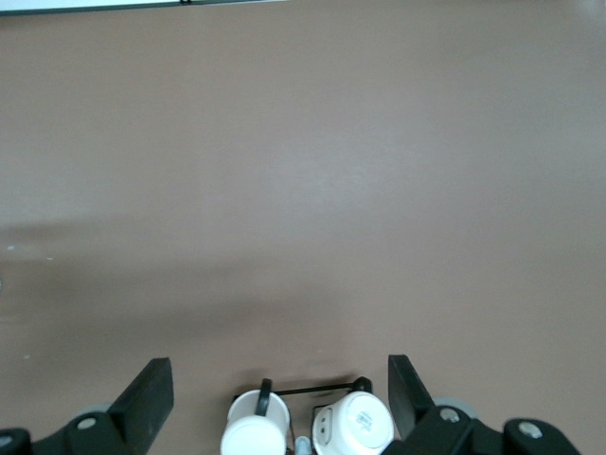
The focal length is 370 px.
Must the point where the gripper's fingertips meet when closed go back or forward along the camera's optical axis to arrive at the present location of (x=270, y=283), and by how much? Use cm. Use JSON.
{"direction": "forward", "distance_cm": 46.6}

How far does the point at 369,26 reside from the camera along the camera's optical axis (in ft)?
1.999

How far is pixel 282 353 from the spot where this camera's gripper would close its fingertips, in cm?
50.1

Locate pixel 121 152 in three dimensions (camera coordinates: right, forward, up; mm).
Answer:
(-304, 603, 127)

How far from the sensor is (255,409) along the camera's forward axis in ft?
1.699

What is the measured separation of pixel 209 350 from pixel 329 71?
516 millimetres

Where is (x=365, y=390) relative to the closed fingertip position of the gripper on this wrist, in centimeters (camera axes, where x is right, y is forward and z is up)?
(10.6, 41.6, -19.6)

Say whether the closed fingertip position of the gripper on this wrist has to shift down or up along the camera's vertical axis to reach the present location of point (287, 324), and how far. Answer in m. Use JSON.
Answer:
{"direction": "down", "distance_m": 0.106}

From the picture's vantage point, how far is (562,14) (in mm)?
623

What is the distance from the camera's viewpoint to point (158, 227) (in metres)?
0.614

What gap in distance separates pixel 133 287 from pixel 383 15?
62.1 cm

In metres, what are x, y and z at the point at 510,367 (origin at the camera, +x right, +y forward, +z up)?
(0.374, 0.661, -0.252)

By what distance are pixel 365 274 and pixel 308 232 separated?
123mm

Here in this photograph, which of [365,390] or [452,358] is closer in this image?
[365,390]

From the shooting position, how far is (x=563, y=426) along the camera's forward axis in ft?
2.208

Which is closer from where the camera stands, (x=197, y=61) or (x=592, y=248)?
(x=197, y=61)

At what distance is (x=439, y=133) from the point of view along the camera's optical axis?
0.627 metres

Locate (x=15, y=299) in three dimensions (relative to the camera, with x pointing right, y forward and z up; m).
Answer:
(-0.486, 0.609, -0.117)

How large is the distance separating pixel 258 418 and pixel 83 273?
0.377 metres

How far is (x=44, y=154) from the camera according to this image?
59.7 cm

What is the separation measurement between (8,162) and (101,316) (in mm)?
293

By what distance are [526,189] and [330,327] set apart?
0.422m

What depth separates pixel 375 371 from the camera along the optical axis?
64.9 cm

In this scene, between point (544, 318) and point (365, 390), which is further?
point (544, 318)

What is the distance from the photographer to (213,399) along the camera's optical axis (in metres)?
0.638
